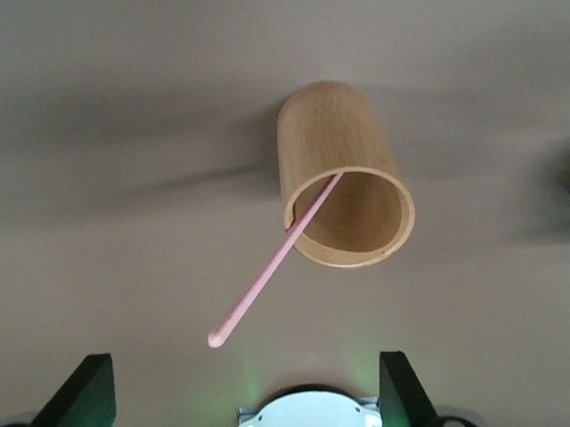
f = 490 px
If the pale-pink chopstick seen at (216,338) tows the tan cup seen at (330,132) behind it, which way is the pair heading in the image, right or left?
left
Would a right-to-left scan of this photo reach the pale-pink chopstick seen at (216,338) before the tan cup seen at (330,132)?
no
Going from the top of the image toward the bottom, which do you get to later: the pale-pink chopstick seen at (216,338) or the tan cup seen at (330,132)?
the pale-pink chopstick
